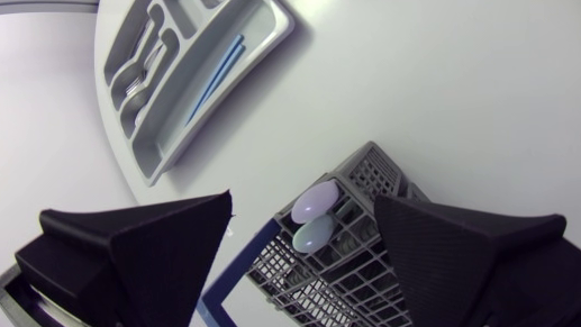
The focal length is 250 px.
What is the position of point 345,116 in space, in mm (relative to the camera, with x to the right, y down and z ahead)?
(58, -49, 261)

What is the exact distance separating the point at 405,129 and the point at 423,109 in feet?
0.091

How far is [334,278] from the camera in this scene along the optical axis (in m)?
0.180

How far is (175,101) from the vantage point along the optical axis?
0.368 m

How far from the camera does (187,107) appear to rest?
371 millimetres

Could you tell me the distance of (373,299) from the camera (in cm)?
17.2

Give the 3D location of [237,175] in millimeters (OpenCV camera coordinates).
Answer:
(-75, 18, 359)

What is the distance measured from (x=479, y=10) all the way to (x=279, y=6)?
208 millimetres

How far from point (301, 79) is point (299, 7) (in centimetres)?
8.4

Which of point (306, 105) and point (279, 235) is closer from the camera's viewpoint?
point (279, 235)

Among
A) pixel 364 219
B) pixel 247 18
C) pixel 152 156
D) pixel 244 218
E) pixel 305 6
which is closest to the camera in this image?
pixel 364 219

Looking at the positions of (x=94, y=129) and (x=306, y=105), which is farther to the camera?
(x=94, y=129)

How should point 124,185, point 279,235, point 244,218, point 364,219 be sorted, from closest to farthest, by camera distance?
point 364,219, point 279,235, point 244,218, point 124,185

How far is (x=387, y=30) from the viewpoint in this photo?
213mm

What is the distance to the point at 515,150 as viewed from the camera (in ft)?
0.600

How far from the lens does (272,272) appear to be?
21.4 cm

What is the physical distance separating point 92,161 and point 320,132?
2.007ft

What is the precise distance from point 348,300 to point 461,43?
25.0 centimetres

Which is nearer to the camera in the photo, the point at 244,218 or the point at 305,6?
the point at 305,6

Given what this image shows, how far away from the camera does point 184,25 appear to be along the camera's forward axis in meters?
0.293

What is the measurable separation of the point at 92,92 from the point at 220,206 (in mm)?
828

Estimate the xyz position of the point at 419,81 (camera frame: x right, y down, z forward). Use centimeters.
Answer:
(12.5, -7.7, 21.5)

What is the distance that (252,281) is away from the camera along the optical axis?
227 mm
